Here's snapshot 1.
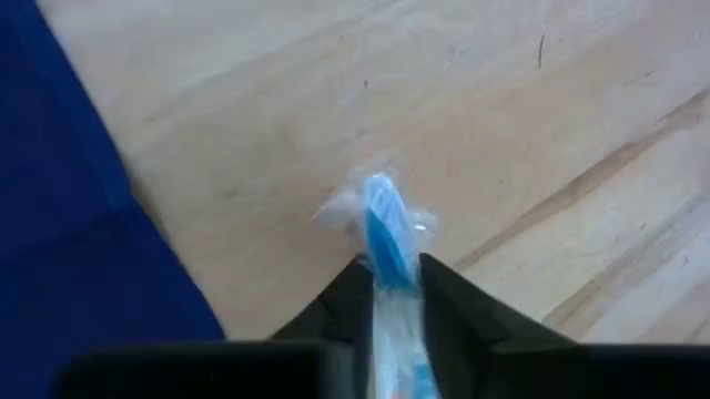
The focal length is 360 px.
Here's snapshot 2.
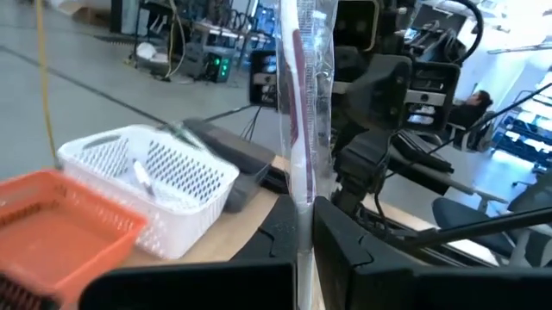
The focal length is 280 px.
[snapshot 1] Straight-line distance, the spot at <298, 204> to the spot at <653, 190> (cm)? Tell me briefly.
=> Straight line: 16.7 centimetres.
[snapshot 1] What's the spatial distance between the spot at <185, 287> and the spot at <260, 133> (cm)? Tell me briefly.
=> I get 4.9 centimetres.
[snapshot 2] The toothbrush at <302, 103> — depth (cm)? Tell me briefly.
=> I'd estimate 9.9 centimetres.
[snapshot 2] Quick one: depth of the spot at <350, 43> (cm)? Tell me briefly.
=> Maybe 25.7 centimetres.
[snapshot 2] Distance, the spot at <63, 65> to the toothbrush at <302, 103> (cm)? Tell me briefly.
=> Roughly 422.1 centimetres in a straight line.
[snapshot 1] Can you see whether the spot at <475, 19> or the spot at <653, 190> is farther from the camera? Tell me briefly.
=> That would be the spot at <653, 190>.
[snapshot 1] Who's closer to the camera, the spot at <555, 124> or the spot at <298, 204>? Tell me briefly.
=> The closer one is the spot at <298, 204>.
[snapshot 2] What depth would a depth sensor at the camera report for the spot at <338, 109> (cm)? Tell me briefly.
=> That's 26.7 centimetres.
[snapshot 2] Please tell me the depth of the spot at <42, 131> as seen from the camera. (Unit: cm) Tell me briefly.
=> Roughly 198.2 centimetres.
